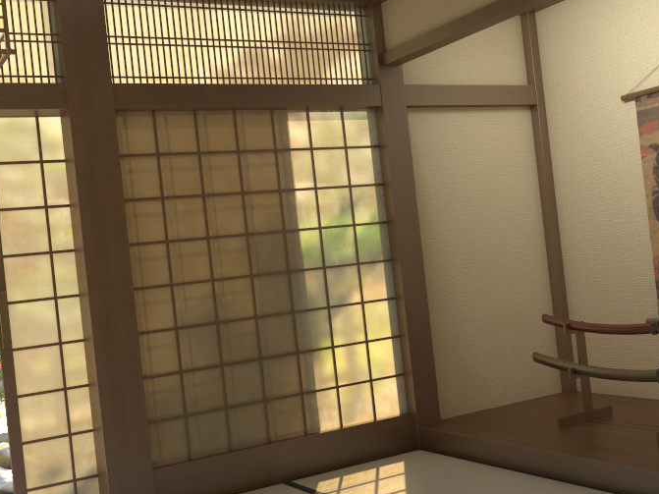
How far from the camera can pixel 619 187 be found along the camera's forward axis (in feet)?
19.4

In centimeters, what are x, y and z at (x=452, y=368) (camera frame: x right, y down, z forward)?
(82, 82, 591)

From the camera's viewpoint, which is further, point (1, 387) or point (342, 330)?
point (1, 387)

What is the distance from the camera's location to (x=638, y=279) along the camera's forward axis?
230 inches

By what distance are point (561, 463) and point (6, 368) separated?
296cm

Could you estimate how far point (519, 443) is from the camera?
4.94 metres

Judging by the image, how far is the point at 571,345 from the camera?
638cm

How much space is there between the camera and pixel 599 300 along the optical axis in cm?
614

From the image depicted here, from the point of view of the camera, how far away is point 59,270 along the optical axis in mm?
4716

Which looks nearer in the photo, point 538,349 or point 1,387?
point 538,349

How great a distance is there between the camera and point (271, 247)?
5277mm

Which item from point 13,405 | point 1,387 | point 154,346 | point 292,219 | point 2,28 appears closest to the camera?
point 2,28

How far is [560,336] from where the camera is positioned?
6.38 meters

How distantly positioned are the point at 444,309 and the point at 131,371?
223 cm

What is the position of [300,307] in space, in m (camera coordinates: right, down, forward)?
(-0.18, 0.37, 5.35)

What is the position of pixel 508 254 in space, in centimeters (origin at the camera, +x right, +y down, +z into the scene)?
(126, 6, 623)

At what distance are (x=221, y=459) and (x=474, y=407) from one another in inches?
75.1

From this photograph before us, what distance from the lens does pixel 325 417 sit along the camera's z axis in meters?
5.39

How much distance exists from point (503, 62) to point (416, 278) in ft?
5.86

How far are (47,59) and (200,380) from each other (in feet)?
6.49

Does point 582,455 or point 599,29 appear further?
point 599,29

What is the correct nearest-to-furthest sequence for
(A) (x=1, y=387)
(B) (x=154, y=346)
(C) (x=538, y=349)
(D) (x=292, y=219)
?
(B) (x=154, y=346), (D) (x=292, y=219), (C) (x=538, y=349), (A) (x=1, y=387)

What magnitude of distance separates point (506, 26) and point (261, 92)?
214cm
